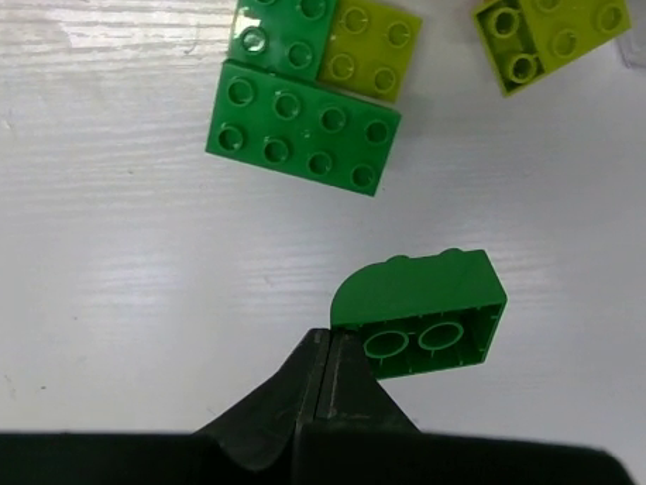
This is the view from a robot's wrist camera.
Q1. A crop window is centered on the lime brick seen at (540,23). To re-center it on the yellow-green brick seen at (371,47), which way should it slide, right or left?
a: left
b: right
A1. a

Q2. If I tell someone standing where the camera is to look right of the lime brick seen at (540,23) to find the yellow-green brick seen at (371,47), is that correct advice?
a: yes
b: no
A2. b

